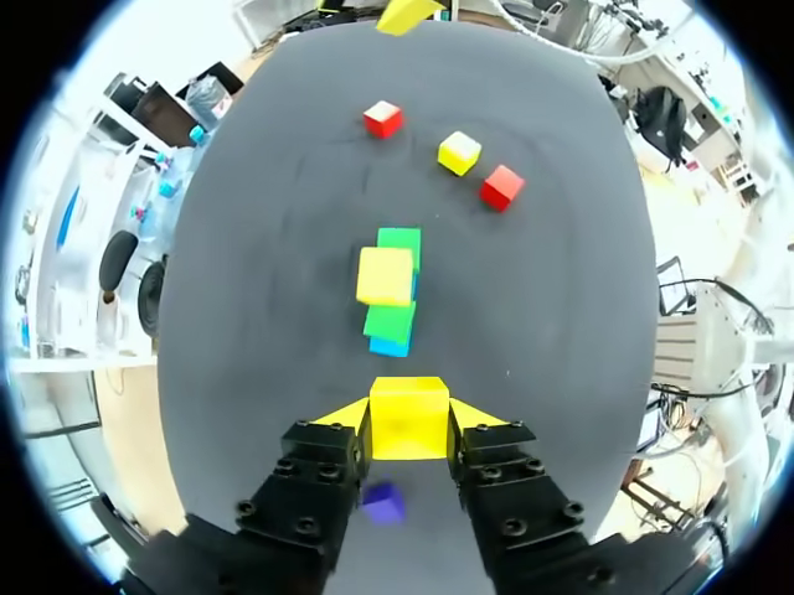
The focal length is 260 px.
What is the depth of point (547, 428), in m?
0.218
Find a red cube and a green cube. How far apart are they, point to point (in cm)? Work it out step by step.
Red cube: pixel (503, 185), depth ~ 21.3 cm
Green cube: pixel (387, 322), depth ~ 17.7 cm
Offset in the image plane ~ 15.9 cm
Depth offset = 21.3 - 17.7 = 3.6 cm
Straight-line distance = sqrt(offset in the image plane**2 + depth offset**2) = sqrt(15.9**2 + 3.6**2) = 16.3 cm
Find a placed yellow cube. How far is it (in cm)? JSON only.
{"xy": [459, 151], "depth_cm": 21.8}
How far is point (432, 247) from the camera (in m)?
0.241
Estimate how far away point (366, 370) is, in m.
0.232
